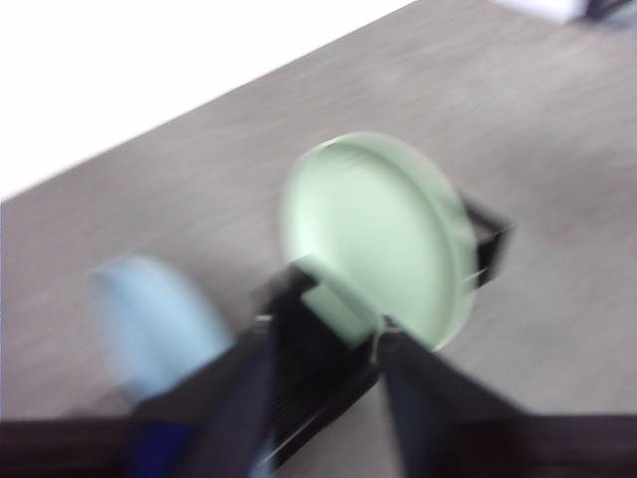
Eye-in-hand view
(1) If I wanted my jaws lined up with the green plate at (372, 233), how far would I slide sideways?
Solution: 42 millimeters right
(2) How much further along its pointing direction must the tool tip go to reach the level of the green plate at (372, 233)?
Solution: about 271 millimeters
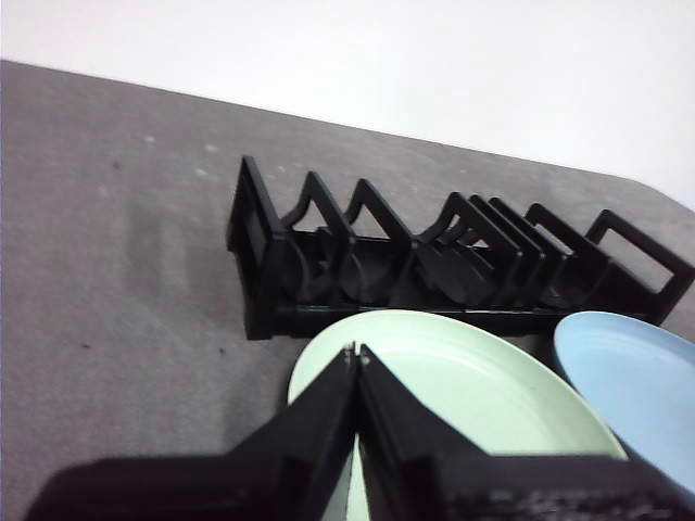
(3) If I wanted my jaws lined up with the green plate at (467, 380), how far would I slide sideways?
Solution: 78 millimeters right
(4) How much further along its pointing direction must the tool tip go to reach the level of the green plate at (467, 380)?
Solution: about 181 millimeters
